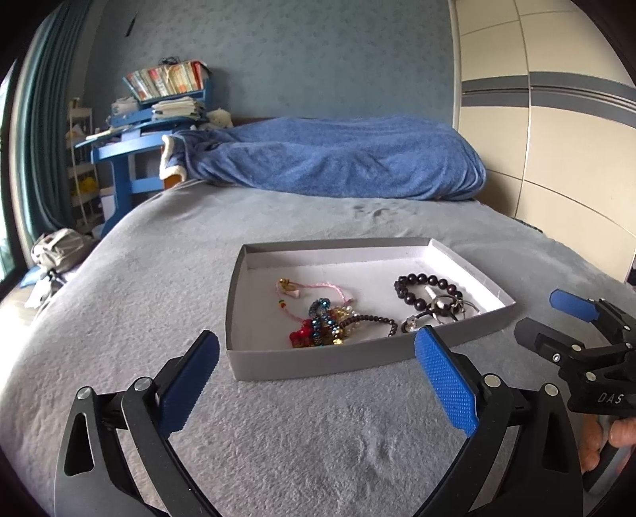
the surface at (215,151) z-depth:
32.5 in.
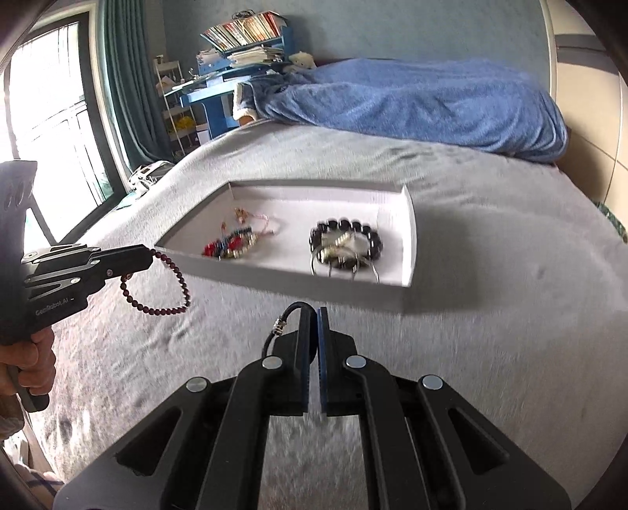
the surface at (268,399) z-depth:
2.5 in.
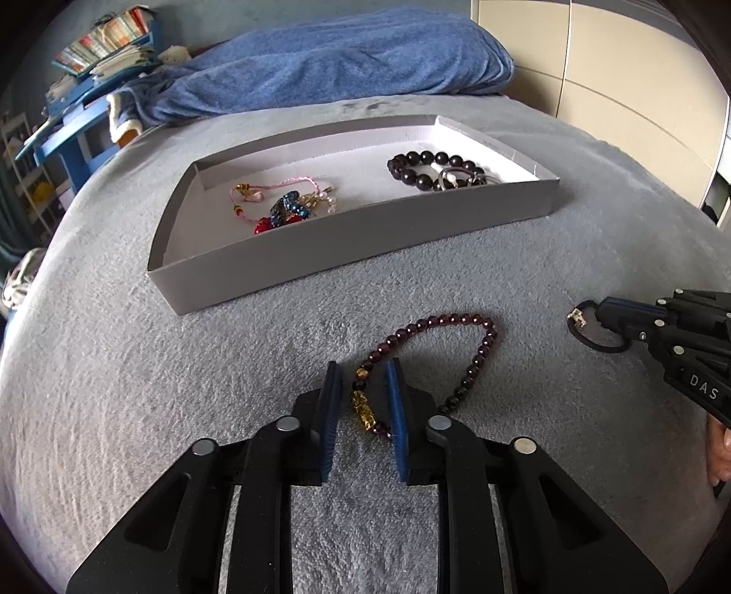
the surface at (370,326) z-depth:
5.2 in.
